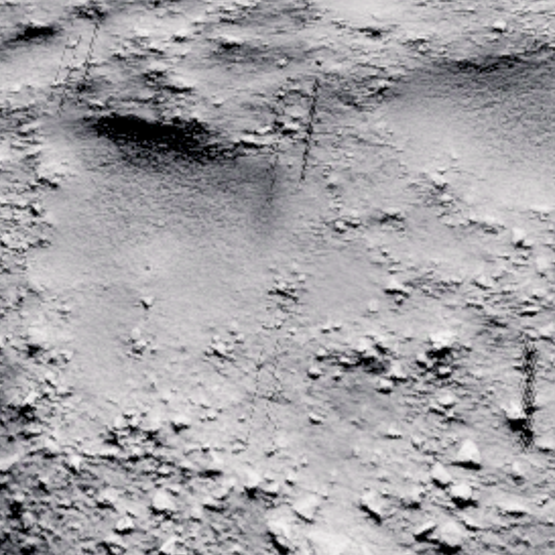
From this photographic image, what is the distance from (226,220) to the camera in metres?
3.05

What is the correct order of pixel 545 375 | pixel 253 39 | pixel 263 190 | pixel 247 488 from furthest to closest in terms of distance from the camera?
pixel 253 39 > pixel 263 190 > pixel 545 375 > pixel 247 488

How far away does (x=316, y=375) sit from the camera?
2.70m

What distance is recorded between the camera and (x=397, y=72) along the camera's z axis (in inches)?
134

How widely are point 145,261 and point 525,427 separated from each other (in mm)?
1638

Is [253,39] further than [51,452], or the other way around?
[253,39]

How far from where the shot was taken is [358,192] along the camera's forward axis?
3.09 meters

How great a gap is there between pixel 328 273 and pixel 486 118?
114 cm

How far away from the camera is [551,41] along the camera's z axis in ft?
11.3

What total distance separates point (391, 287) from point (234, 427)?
2.87 ft

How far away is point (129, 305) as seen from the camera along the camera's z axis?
287 centimetres

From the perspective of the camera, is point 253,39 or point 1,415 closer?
point 1,415

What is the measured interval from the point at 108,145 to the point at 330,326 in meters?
1.51

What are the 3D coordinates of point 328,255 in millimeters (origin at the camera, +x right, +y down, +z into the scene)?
(207, -114, 2949)

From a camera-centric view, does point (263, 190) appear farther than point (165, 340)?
Yes

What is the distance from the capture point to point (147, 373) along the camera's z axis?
8.93ft

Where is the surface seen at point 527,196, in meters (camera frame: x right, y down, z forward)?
(1.08, -0.38, 3.04)

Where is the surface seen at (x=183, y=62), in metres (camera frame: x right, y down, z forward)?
(-0.55, -1.25, 3.60)

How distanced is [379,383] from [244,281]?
69cm

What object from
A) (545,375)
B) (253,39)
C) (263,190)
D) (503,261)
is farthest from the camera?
(253,39)

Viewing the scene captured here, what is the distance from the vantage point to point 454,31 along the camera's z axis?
353cm

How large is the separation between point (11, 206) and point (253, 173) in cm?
125

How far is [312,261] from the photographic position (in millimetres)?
2938
